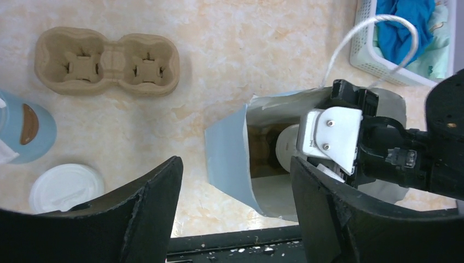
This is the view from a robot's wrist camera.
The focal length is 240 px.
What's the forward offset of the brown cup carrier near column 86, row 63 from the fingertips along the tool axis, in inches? 10.9 inches.
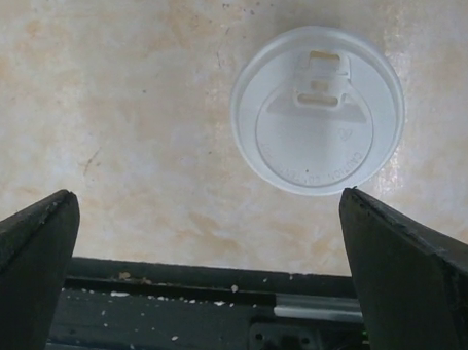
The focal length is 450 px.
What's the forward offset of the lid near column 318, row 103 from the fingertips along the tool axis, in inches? 2.9 inches.
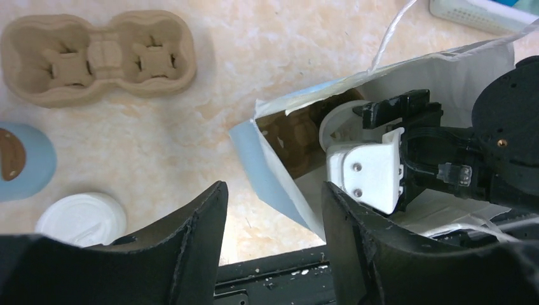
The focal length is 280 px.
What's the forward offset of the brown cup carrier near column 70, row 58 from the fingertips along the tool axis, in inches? 9.7 inches.
